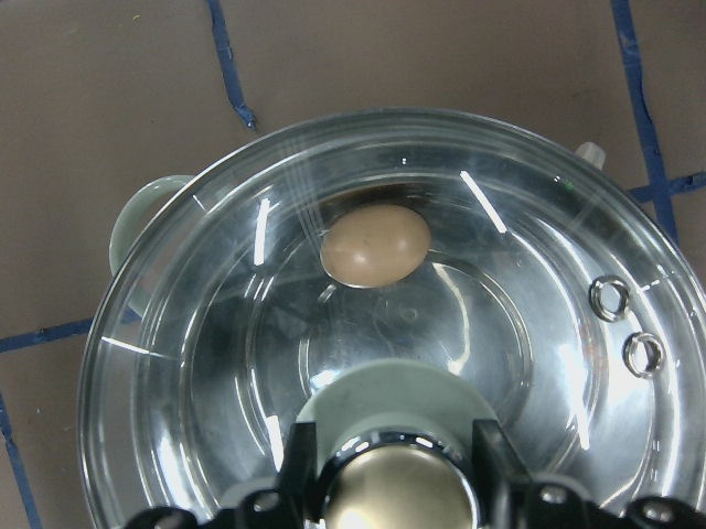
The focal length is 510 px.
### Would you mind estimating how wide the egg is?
About 0.053 m.

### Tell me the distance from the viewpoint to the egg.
About 0.247 m.

